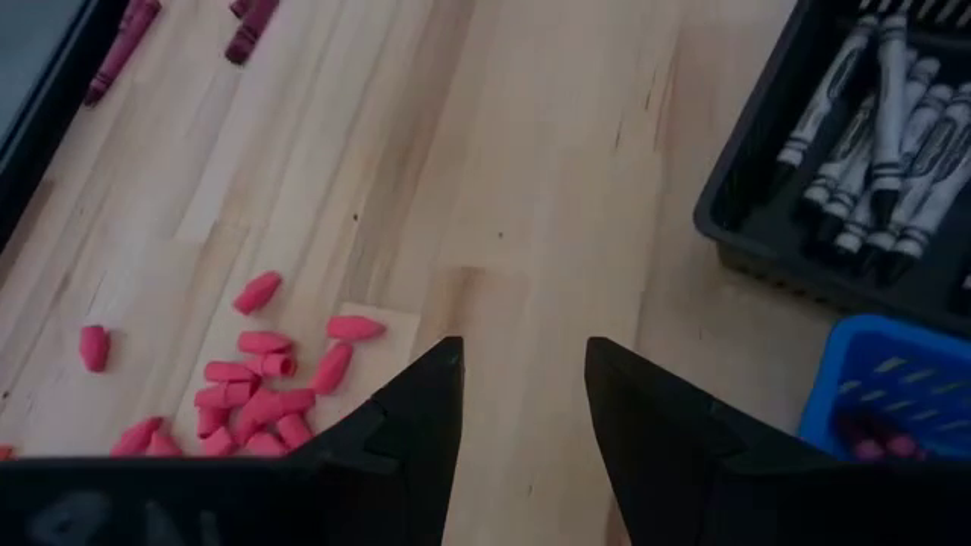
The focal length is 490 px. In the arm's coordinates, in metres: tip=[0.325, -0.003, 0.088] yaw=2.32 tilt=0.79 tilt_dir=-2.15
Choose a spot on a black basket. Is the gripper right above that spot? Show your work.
Black basket: pixel (750, 252)
Where the gripper would land: (572, 419)
Offset right in the image ≈ 0.060 m
Offset up in the image ≈ 0.038 m
Image right, in the arm's axes = (cos(yaw), sin(yaw)) = (cos(2.32), sin(2.32)) = (-0.681, 0.732)
Image up, in the arm's axes = (-sin(yaw), cos(yaw)) = (-0.732, -0.681)
Move = offset right × image right + offset up × image up = 0.060 × (-0.681, 0.732) + 0.038 × (-0.732, -0.681) = (-0.069, 0.018) m
Target = tip + move = (0.325, -0.003) + (-0.069, 0.018) = (0.256, 0.015) m
Length of the move = √((-0.069)² + 0.018²) = 0.071 m
Lined up (within 0.02 m)? 0.071 ≥ 0.02, so no
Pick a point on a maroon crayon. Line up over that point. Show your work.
Maroon crayon: pixel (254, 23)
Where the gripper would land: (572, 419)
Offset right in the image ≈ -0.188 m
Offset up in the image ≈ 0.255 m
Image right, in the arm's axes = (cos(yaw), sin(yaw)) = (cos(2.32), sin(2.32)) = (-0.681, 0.732)
Image up, in the arm's axes = (-sin(yaw), cos(yaw)) = (-0.732, -0.681)
Move = offset right × image right + offset up × image up = -0.188 × (-0.681, 0.732) + 0.255 × (-0.732, -0.681) = (-0.059, -0.311) m
Target = tip + move = (0.325, -0.003) + (-0.059, -0.311) = (0.266, -0.314) m
Length of the move = √((-0.059)² + (-0.311)²) = 0.317 m
Already lined up (within 0.02 m)? 0.317 ≥ 0.02, so no
